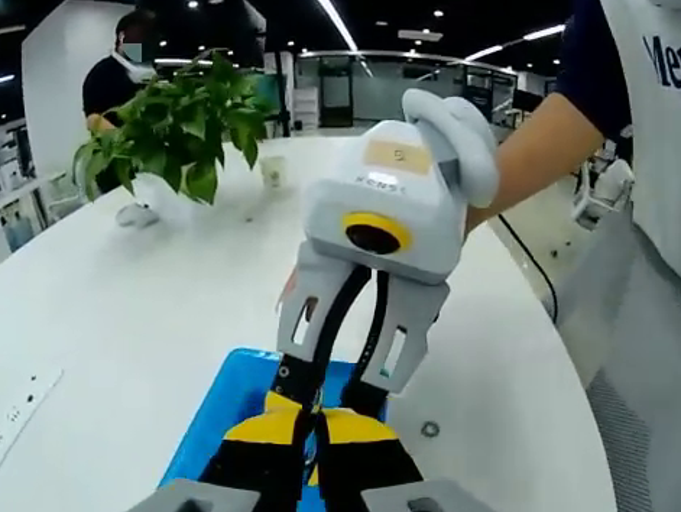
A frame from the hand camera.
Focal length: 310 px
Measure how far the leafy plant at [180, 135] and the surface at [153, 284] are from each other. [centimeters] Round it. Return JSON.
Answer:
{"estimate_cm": 24}
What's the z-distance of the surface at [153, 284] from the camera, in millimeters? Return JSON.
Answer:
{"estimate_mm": 381}
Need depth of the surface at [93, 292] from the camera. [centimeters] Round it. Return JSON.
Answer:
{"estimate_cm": 35}
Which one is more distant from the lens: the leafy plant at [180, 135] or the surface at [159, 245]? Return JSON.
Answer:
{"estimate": "surface at [159, 245]"}
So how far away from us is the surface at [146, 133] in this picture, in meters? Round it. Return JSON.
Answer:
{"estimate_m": 0.40}
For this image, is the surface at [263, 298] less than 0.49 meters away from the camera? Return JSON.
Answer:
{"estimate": true}
